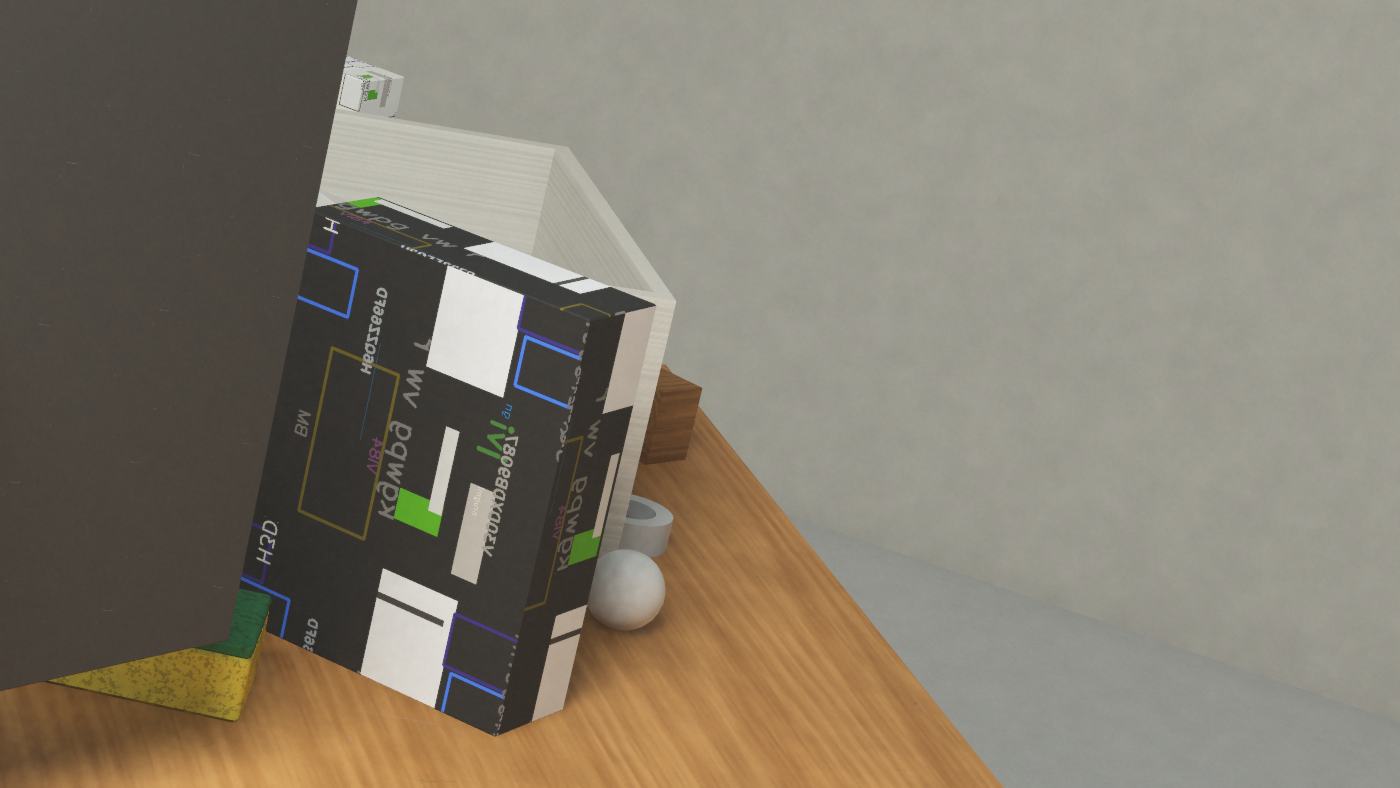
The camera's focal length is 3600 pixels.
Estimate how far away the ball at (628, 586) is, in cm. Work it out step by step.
Physical size ≈ 4.2 cm
Endpoints: (619, 629), (637, 551)
Size in pixels = √((637 − 619)² + (629 − 551)²) = 80 px
Distance from the camera = focal length × physical size ÷ size in pixels = 3600 × 4.2 ÷ 80 = 189.0 cm
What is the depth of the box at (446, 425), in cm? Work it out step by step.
Physical size ≈ 22.4 cm
Endpoints: (386, 686), (489, 240)
Size in pixels = √((489 − 386)² + (686 − 240)²) = 458 px
Distance from the camera = focal length × physical size ÷ size in pixels = 3600 × 22.4 ÷ 458 = 176.1 cm
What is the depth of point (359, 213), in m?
1.756
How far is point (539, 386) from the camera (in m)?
1.690
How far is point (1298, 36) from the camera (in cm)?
457.5
